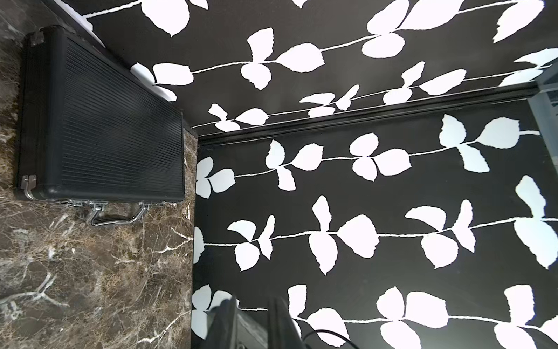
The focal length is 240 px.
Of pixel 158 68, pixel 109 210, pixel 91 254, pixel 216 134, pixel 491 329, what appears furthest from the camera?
pixel 216 134

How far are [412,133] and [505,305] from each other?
0.43m

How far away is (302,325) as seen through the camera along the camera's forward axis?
64.9cm

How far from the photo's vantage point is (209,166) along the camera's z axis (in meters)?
0.82

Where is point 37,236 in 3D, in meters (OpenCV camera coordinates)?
(-0.311, 0.075, 0.269)

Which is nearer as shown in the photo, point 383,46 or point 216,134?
point 383,46

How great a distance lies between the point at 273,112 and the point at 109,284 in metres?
0.56

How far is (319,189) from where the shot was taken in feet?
2.42

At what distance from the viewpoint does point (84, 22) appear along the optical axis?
1.242 ft

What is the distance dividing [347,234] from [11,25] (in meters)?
0.76

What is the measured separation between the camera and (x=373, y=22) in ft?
1.51

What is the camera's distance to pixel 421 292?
2.065 feet

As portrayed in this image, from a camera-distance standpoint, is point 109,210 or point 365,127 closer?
point 109,210

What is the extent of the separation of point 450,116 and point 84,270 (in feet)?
3.02

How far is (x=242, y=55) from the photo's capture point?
497 millimetres

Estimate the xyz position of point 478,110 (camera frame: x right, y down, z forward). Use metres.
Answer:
(0.546, -0.165, 0.722)

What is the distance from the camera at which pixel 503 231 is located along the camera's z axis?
0.64 metres

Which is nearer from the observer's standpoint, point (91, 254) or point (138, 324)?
point (91, 254)

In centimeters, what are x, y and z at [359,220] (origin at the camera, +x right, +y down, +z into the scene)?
(22.0, 12.1, 69.6)

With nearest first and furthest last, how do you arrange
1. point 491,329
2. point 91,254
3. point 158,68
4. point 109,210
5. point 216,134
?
point 91,254
point 109,210
point 158,68
point 491,329
point 216,134

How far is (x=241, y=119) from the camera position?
739mm

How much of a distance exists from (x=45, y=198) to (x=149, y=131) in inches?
8.00

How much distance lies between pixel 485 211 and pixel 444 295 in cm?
22.4
